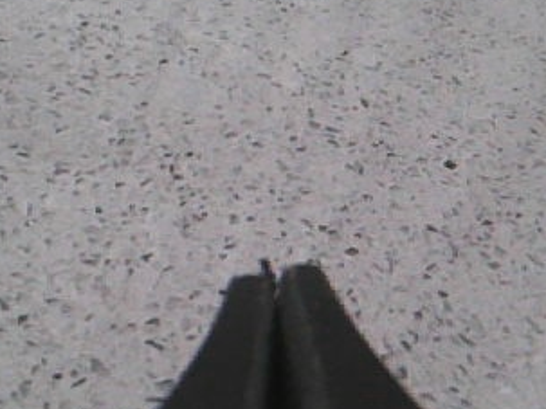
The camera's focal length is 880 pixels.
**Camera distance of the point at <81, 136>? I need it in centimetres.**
19.3

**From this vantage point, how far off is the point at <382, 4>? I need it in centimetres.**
26.7

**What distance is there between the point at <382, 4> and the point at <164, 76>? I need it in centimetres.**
8.5

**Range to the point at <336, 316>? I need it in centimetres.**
10.0

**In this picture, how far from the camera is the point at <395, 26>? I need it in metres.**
0.260

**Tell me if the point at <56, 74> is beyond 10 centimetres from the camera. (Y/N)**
Y

